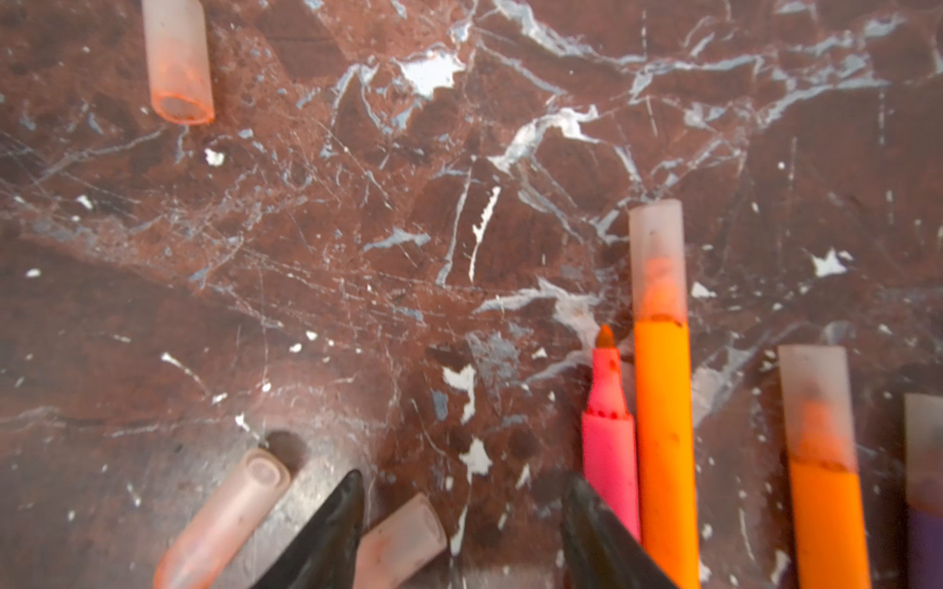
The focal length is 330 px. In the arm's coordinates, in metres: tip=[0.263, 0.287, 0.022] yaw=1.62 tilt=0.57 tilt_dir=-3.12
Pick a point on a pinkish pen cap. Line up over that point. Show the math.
Pinkish pen cap: pixel (250, 492)
Where the gripper would land: (455, 467)
Offset right in the picture ~ -0.058 m
Offset up in the picture ~ -0.001 m
Picture right, in the arm's axes = (cos(yaw), sin(yaw)) = (cos(1.62), sin(1.62)) = (-0.049, 0.999)
Picture up, in the arm's axes = (-sin(yaw), cos(yaw)) = (-0.999, -0.049)
Move = offset right * picture right + offset up * picture up = -0.058 * (-0.049, 0.999) + (-0.001) * (-0.999, -0.049) = (0.004, -0.058) m
Target = tip + move = (0.263, 0.287) + (0.004, -0.058) = (0.267, 0.229) m
Distance to move = sqrt(0.004**2 + (-0.058)**2) = 0.058 m
Lined up before the move (within 0.02 m)? 0.058 >= 0.02, so no
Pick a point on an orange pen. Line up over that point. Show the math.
Orange pen: pixel (656, 226)
Where the gripper would land: (455, 467)
Offset right in the picture ~ 0.065 m
Offset up in the picture ~ 0.072 m
Picture right, in the arm's axes = (cos(yaw), sin(yaw)) = (cos(1.62), sin(1.62)) = (-0.049, 0.999)
Picture up, in the arm's axes = (-sin(yaw), cos(yaw)) = (-0.999, -0.049)
Move = offset right * picture right + offset up * picture up = 0.065 * (-0.049, 0.999) + 0.072 * (-0.999, -0.049) = (-0.075, 0.061) m
Target = tip + move = (0.263, 0.287) + (-0.075, 0.061) = (0.188, 0.348) m
Distance to move = sqrt((-0.075)**2 + 0.061**2) = 0.097 m
Lined up before the move (within 0.02 m)? 0.097 >= 0.02, so no
